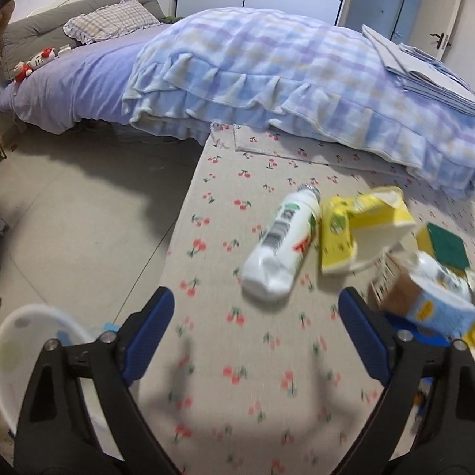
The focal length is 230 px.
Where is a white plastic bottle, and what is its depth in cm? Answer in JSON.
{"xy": [282, 245], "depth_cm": 16.6}
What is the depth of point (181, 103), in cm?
30.0
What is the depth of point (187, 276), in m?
0.175
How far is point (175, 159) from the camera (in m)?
0.707
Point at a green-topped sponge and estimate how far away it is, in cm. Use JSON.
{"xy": [445, 245], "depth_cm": 20.8}
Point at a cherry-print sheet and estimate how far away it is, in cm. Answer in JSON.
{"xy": [224, 205], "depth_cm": 22.2}
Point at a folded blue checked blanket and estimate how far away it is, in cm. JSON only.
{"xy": [282, 80], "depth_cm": 25.2}
